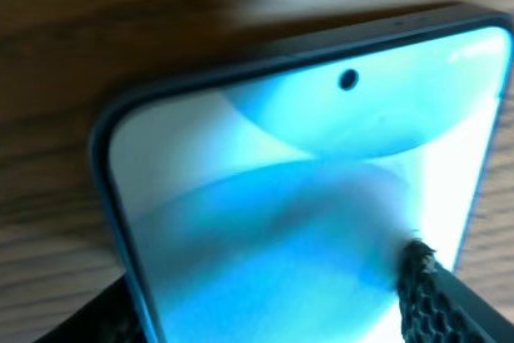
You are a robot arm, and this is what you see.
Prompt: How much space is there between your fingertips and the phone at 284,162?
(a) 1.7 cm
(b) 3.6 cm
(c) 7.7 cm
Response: b

